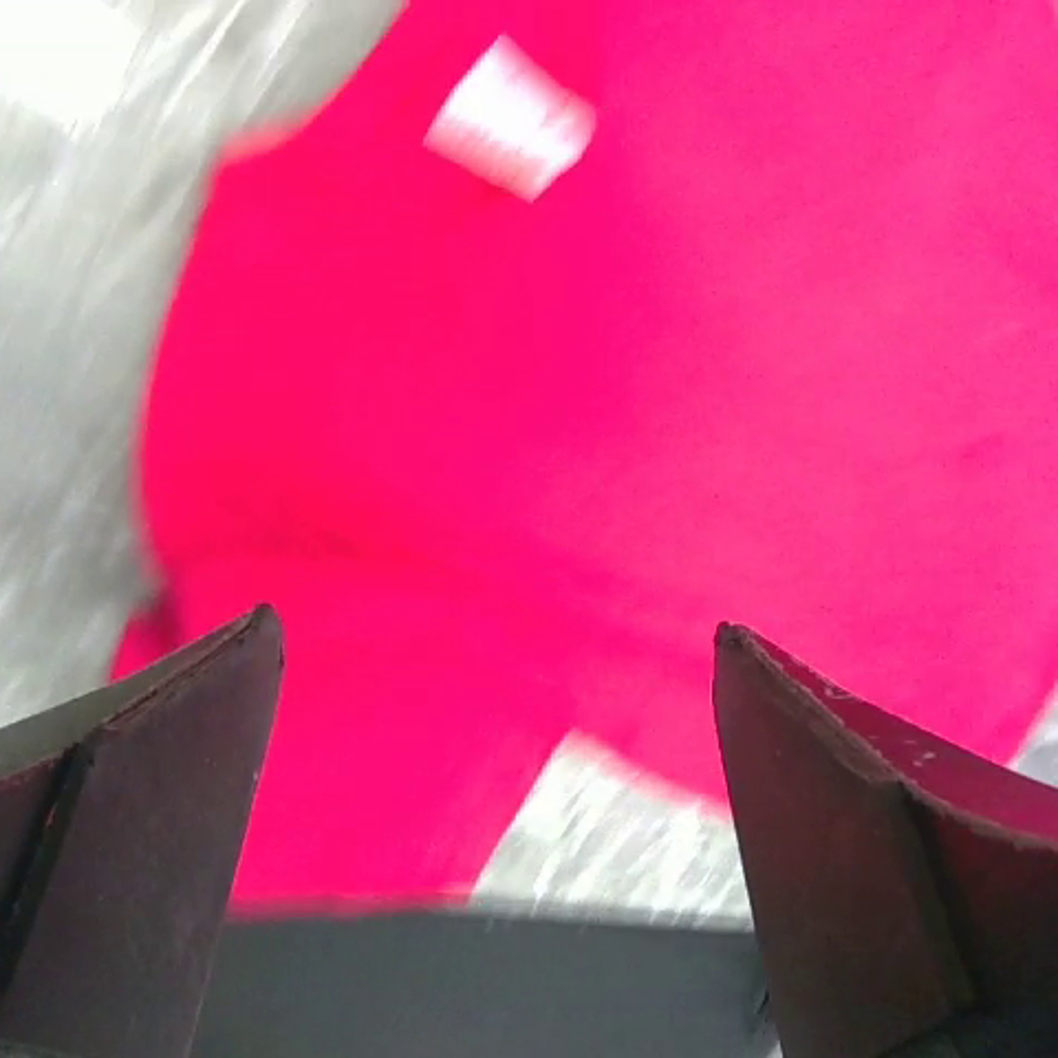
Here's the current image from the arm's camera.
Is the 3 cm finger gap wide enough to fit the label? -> No
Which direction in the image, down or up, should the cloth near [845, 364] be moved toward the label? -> up
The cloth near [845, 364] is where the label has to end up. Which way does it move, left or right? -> right
